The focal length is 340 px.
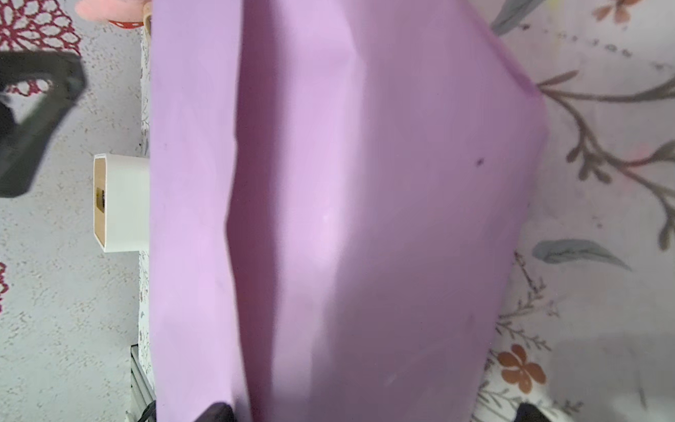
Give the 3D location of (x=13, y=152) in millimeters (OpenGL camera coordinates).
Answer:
(-150, 25, -180)

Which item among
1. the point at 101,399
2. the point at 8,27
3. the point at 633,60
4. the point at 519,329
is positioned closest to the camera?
the point at 633,60

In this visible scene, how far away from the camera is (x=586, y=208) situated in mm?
90

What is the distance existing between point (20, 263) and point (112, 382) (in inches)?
9.99

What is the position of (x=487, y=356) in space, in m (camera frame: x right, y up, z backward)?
(0.052, -0.047, -0.111)

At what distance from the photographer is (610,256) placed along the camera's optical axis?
8.4 cm

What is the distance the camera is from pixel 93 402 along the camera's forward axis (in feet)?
2.206

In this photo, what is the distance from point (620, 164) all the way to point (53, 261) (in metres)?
0.784

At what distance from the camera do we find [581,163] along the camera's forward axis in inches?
3.60

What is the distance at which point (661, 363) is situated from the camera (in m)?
0.075

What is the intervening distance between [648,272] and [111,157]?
55.9 centimetres

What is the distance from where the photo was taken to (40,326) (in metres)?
0.628

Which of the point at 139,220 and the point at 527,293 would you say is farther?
the point at 139,220

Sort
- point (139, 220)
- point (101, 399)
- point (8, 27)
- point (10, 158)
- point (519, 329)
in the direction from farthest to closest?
point (101, 399), point (8, 27), point (139, 220), point (10, 158), point (519, 329)

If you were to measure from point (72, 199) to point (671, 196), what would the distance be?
781 mm

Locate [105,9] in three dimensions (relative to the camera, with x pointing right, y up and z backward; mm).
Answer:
(-262, 214, -435)

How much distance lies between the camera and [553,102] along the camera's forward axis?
0.322 ft

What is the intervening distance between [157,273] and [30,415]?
717mm

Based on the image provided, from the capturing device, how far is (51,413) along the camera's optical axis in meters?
0.639

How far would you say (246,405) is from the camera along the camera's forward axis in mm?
84

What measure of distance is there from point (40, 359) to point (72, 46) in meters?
0.495

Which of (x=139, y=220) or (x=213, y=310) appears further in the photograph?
(x=139, y=220)

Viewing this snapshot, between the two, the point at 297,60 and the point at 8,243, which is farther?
the point at 8,243
